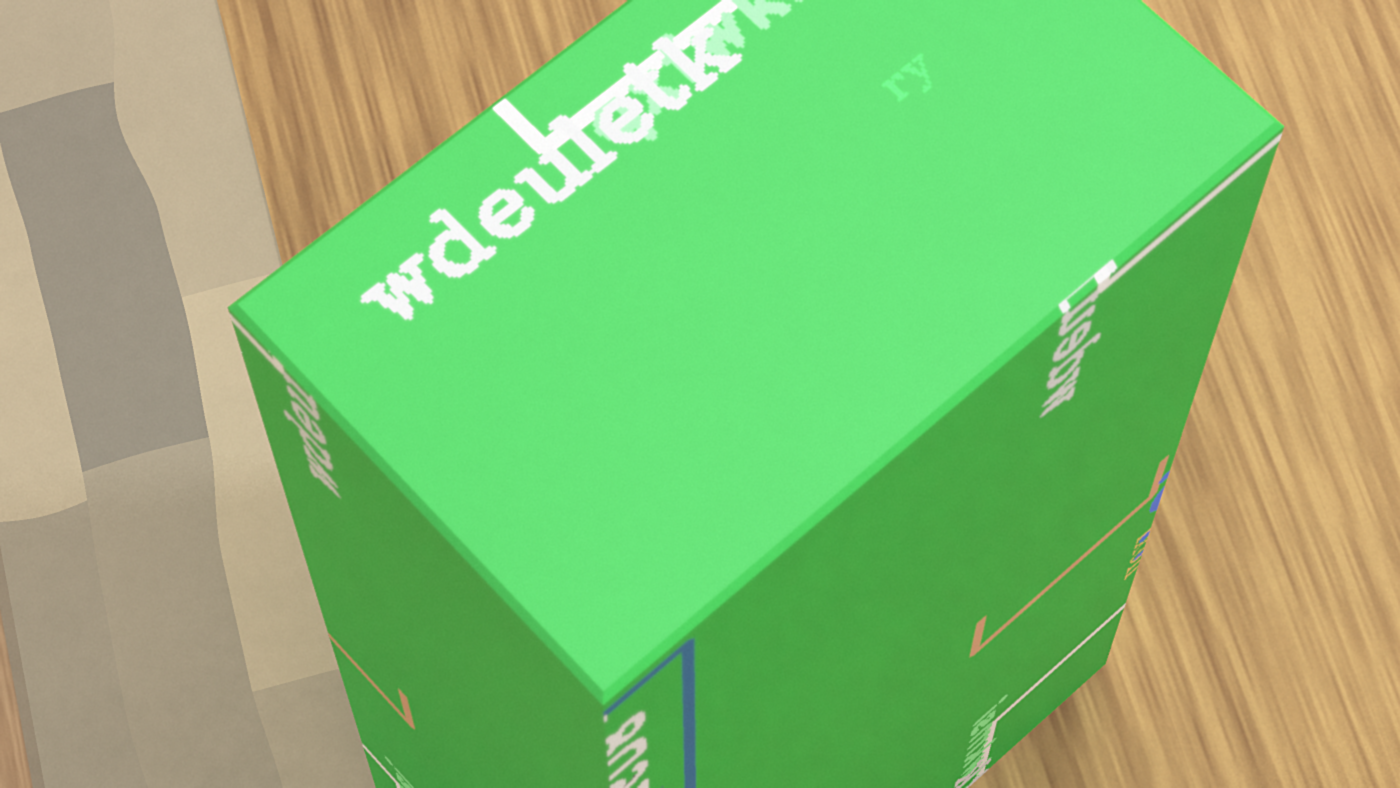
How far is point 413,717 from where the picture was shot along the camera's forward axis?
1.260 feet

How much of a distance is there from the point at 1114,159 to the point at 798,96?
0.033 metres

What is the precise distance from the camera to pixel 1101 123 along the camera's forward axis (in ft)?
1.048

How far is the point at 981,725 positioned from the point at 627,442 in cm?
14.0

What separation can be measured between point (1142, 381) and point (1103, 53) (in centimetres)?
4.7

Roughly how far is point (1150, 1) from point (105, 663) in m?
0.199

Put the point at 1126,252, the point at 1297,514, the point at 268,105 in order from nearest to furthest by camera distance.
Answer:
the point at 1126,252 → the point at 1297,514 → the point at 268,105

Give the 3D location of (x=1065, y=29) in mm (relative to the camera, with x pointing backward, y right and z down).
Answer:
(-324, 38, -38)

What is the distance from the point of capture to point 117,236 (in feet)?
1.627

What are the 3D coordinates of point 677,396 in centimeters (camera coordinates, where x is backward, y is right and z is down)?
(-30.6, -0.2, 0.0)

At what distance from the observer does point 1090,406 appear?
0.346 meters

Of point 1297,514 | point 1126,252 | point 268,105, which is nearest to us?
point 1126,252

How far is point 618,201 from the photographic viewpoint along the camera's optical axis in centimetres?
31.6

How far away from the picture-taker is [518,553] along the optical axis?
0.982 feet

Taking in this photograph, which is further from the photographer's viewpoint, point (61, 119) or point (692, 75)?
point (61, 119)

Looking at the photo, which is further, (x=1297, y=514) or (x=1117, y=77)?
(x=1297, y=514)

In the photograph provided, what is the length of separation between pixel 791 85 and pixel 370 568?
0.071 meters

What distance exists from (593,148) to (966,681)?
0.114 m

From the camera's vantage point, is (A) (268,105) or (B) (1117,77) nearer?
(B) (1117,77)

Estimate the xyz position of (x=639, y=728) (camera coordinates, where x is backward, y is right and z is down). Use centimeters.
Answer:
(-30.8, -0.6, 3.3)

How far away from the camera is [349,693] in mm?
412

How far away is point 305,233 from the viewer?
496 millimetres

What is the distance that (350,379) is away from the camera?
0.307 meters
